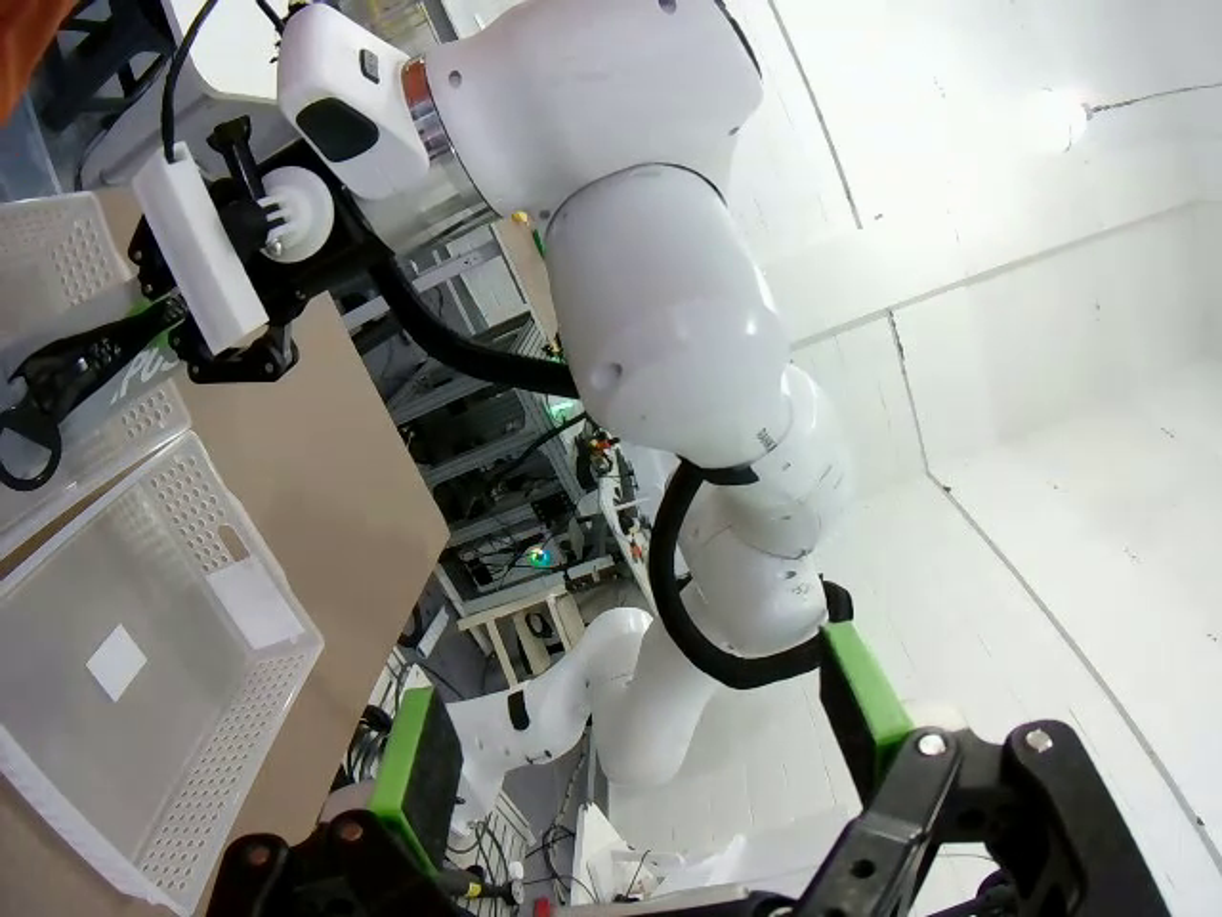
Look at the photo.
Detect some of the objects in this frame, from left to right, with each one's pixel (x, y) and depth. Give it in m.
1. white plastic basket: [62, 268]; 0.412 m
2. white plastic basket: [155, 650]; 0.436 m

